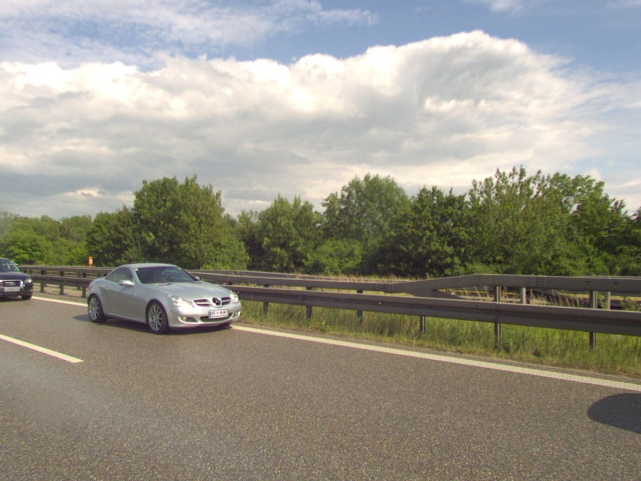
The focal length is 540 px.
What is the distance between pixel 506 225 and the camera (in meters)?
37.6

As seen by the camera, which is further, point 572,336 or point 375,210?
point 375,210

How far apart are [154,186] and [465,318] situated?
6274 centimetres

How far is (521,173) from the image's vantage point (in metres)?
36.4

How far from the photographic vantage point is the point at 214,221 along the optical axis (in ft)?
191

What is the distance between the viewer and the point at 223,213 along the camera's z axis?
59935 millimetres

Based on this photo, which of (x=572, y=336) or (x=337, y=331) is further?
(x=337, y=331)

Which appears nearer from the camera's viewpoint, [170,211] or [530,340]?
[530,340]

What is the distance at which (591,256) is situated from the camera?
1302 inches

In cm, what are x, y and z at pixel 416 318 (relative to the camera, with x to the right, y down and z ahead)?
(173, 137, 989)

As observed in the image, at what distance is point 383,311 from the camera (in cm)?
952

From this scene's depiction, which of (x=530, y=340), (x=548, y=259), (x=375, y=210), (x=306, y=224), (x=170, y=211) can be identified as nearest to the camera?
(x=530, y=340)

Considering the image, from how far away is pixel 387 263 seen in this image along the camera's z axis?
39863 millimetres

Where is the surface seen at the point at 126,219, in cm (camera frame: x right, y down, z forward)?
(-2419, -251, 6512)

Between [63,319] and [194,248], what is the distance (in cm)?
5456

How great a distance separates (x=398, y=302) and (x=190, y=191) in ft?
169

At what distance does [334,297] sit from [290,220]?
37.7 meters

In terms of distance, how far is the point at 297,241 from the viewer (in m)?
47.5

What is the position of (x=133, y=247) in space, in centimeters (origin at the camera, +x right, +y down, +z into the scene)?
(-2293, 83, 6408)

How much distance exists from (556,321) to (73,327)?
29.7 ft

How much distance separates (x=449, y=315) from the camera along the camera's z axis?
8.71 meters

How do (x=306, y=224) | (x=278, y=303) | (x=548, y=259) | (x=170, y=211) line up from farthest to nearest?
(x=170, y=211) → (x=306, y=224) → (x=548, y=259) → (x=278, y=303)

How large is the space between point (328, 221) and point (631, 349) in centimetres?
4902
